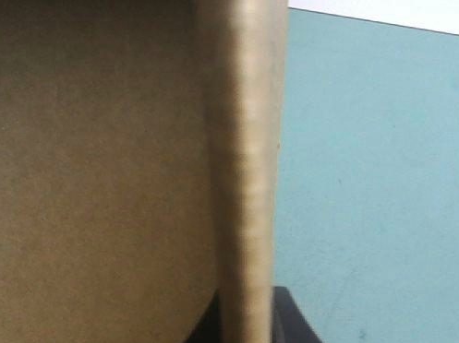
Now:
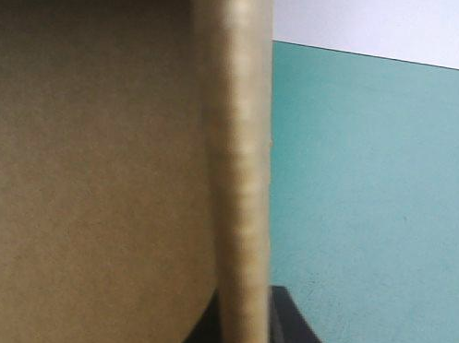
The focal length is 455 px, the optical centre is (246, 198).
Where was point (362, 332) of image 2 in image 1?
[301, 303]
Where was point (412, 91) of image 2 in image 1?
[342, 47]
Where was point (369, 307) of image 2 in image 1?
[307, 276]
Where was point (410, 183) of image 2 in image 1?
[343, 144]
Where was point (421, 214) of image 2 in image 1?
[356, 176]
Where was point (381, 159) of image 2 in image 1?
[313, 119]
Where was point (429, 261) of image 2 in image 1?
[366, 224]
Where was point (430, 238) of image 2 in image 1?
[366, 200]
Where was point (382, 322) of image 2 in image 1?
[321, 291]
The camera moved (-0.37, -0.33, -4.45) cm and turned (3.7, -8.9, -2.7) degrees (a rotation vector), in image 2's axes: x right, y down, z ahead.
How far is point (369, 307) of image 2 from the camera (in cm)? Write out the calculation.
Match in image 1: (307, 276)
Lens distortion: small
Corrected for the turn = (307, 276) rotated by (-3.7, 8.9, 2.7) degrees = (378, 314)
Disparity in x = 378 - 369 = 9 px, too small to triangulate
Depth by eye ≈ 43.7 cm
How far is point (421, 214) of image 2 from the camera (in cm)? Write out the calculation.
Match in image 1: (356, 176)
Lens distortion: small
Corrected for the turn = (356, 176) rotated by (-3.7, 8.9, 2.7) degrees = (435, 212)
Disparity in x = 435 - 421 = 14 px
Pixels from centre = 435 - 246 = 189 px
Depth = (focal length × move right - pixels from centre × move ahead) / disparity = (455 × (-0.37) - 189 × (-4.45)) / 14 = (-168.35 - (-841.05)) / 14 = 672.7 / 14 = 48.1 cm
